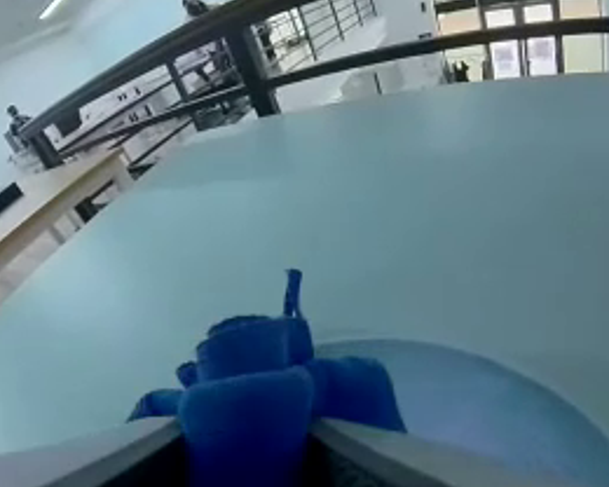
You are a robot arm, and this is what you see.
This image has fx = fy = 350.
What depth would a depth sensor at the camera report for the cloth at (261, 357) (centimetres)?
10.2 cm
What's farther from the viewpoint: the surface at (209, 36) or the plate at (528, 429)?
The surface at (209, 36)
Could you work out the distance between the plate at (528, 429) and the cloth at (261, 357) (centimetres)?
13.8 cm
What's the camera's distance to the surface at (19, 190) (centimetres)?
114.9 cm
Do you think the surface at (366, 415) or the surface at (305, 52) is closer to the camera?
The surface at (366, 415)
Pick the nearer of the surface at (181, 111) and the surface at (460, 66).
The surface at (181, 111)
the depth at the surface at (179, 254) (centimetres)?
38.4 cm
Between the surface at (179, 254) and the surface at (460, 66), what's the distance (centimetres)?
780.7 cm
